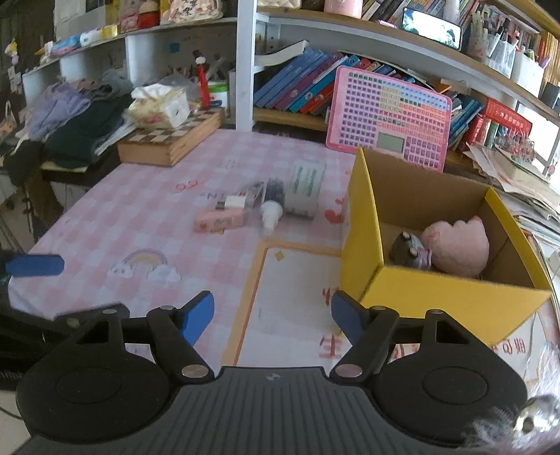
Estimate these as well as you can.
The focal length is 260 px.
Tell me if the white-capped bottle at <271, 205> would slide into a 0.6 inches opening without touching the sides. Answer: nope
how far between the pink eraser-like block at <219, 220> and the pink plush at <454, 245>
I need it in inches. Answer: I'd say 12.9 inches.
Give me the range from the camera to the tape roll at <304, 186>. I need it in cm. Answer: It's roughly 34.7 centimeters from the lens.
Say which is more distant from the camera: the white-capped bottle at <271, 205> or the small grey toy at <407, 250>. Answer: The white-capped bottle is deeper.
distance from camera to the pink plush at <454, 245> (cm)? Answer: It's 29.2 centimeters away.
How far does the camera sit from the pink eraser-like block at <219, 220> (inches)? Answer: 14.1 inches, roughly.
